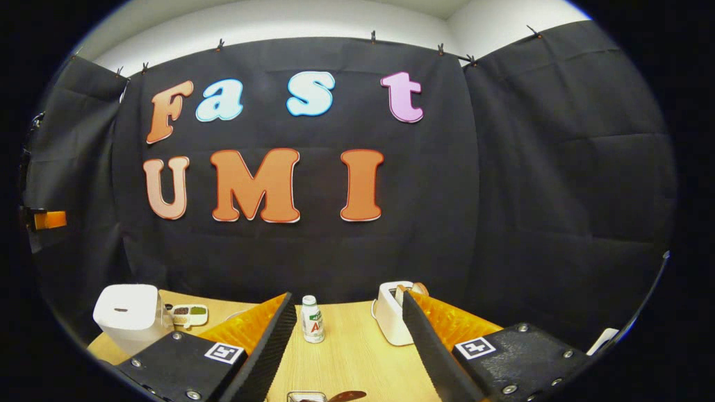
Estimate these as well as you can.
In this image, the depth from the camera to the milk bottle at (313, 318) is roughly 53 cm.
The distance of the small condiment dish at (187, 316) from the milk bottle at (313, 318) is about 52 cm.
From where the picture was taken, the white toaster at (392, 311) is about 54 cm away.
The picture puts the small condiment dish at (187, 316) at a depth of 54 cm.
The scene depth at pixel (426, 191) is 89 cm.
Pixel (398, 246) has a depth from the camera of 89 cm.
